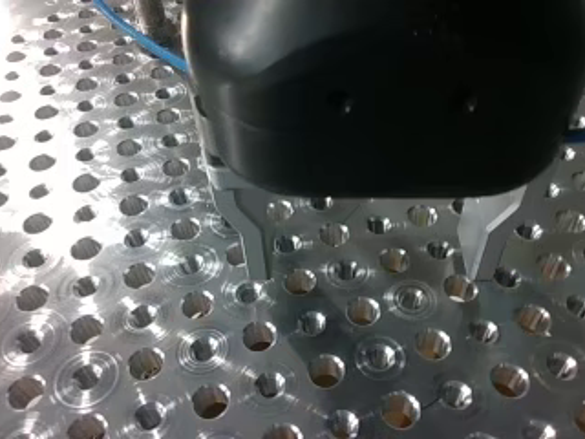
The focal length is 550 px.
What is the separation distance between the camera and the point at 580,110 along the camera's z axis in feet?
0.66

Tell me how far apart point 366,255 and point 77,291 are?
0.266 ft

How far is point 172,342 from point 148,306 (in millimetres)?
14

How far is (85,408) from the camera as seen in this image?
0.13 meters

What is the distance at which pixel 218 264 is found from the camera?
0.528ft

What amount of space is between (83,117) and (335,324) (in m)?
0.13

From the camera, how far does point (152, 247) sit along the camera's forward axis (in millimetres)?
167

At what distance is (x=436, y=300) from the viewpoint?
148 mm

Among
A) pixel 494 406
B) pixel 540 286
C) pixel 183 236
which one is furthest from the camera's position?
pixel 183 236

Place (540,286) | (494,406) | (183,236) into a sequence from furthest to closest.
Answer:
1. (183,236)
2. (540,286)
3. (494,406)

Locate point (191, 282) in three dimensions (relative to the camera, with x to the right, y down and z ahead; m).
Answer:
(-0.028, 0.018, 0.157)

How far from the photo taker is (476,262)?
0.15 meters

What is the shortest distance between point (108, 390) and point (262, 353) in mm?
37

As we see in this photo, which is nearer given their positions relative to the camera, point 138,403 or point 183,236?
point 138,403

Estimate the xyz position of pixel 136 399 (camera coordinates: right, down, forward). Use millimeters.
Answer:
(-37, 43, 135)

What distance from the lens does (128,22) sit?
0.25m

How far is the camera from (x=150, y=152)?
195 millimetres

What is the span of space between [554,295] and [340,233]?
0.205 feet

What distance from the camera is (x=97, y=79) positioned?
0.23 meters

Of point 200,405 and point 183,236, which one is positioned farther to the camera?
point 183,236

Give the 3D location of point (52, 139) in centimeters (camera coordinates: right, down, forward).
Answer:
(-8.4, -2.8, 20.3)

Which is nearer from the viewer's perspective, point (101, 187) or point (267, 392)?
point (267, 392)

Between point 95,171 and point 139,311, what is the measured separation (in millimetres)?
61
